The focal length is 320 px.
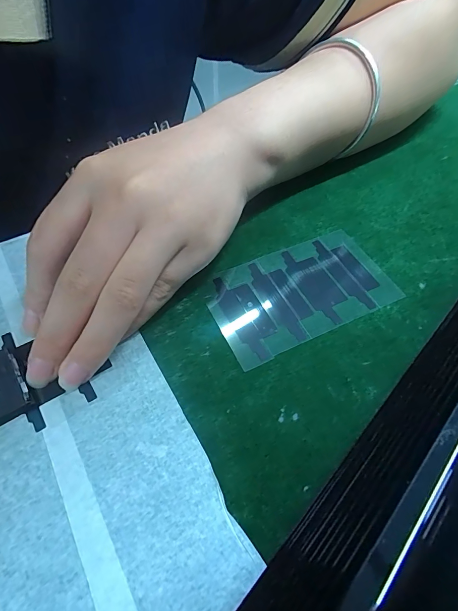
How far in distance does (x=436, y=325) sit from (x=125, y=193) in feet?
0.498

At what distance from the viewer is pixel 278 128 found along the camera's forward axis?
0.172 meters

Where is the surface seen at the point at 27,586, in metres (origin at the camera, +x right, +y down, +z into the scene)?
(-0.064, 0.089, 0.100)

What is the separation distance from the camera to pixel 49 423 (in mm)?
129

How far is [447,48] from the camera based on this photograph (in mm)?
214

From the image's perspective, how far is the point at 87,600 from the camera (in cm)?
9.8

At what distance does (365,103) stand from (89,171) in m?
0.164

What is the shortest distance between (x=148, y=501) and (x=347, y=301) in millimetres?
125

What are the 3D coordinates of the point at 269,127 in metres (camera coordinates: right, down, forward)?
(0.021, -0.091, 0.170)

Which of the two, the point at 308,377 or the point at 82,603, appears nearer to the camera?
the point at 82,603

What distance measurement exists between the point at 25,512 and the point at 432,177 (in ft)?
0.948

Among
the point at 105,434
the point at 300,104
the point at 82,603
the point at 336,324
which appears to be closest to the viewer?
the point at 82,603

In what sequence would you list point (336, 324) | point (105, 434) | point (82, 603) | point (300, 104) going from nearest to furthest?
1. point (82, 603)
2. point (105, 434)
3. point (336, 324)
4. point (300, 104)

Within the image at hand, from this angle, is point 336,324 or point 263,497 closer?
point 263,497

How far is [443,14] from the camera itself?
0.665 ft

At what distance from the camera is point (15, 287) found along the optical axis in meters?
0.166

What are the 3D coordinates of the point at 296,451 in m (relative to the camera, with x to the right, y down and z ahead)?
(0.026, 0.057, 0.124)

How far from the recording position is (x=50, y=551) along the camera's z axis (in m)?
0.105

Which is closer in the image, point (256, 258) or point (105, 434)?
point (105, 434)

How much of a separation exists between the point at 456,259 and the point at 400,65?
0.125m

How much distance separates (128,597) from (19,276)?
151 mm

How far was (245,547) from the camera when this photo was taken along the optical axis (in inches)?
4.17

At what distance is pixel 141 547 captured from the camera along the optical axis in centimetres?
10.6
